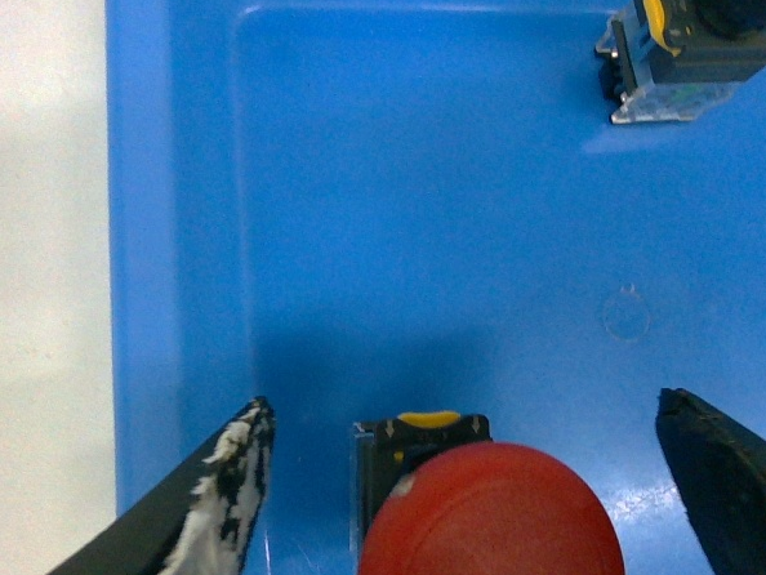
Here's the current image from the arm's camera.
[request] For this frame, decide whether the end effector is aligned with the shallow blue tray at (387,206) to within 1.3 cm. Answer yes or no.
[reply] No
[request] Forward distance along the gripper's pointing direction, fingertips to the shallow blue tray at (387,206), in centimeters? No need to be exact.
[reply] Approximately 7 cm
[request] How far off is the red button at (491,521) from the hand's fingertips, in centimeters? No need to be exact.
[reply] Approximately 3 cm
